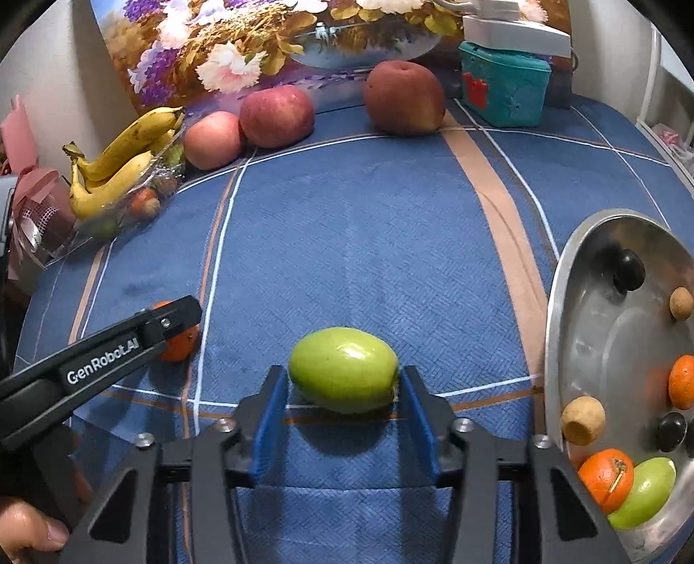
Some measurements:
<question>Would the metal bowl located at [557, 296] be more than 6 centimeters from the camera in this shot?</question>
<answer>yes</answer>
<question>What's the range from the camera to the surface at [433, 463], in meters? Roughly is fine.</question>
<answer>0.06 meters</answer>
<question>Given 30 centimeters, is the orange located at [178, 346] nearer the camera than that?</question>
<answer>yes</answer>
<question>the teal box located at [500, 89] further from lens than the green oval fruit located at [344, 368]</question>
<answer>yes</answer>
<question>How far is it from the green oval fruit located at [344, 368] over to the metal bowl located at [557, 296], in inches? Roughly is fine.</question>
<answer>4 inches</answer>
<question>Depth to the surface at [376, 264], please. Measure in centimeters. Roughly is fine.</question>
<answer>16 centimeters</answer>
